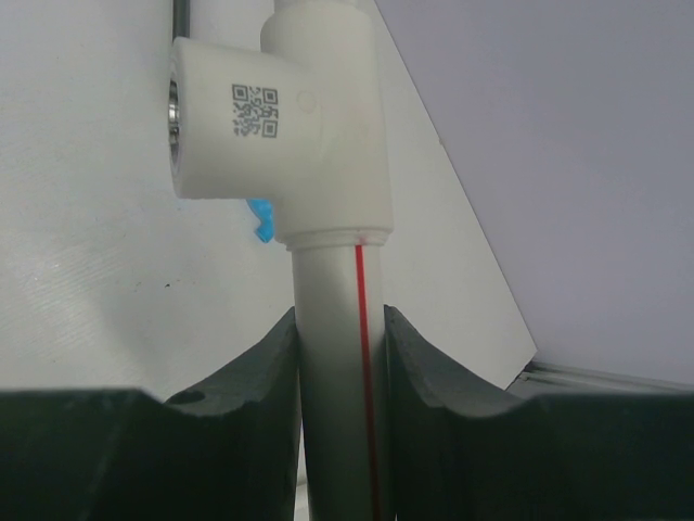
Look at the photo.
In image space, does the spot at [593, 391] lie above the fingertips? no
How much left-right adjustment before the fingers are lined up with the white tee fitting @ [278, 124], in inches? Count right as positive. -0.6
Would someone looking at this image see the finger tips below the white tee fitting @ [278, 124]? yes
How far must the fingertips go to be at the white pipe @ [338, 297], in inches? 1.7
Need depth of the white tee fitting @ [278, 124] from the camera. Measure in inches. 3.7
